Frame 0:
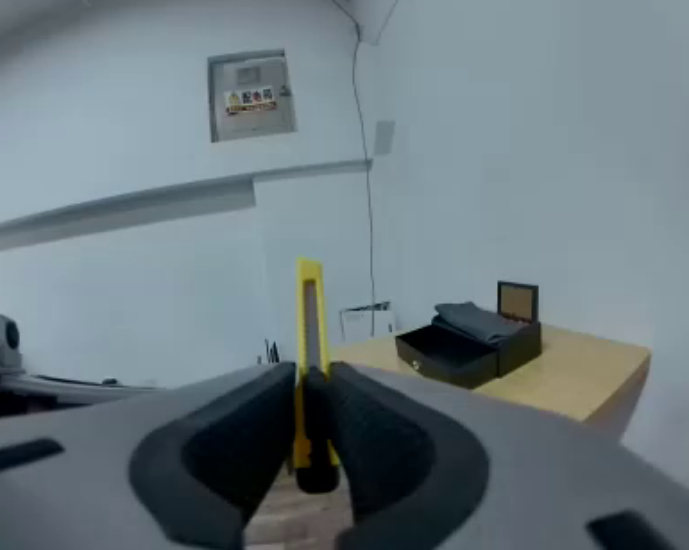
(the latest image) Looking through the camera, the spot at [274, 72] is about 1238mm away.
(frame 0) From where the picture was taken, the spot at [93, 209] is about 1162mm away.
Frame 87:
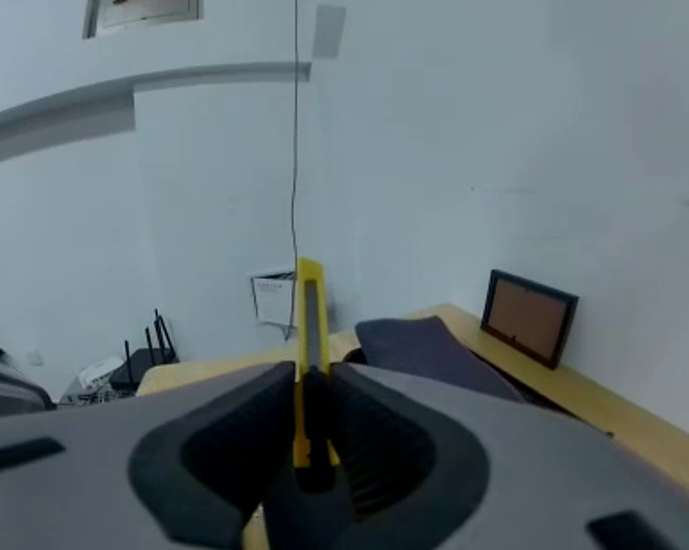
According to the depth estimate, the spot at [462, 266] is 526mm from the camera.
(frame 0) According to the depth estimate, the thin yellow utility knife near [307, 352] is 119mm from the camera.
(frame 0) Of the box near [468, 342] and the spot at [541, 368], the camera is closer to the spot at [541, 368].
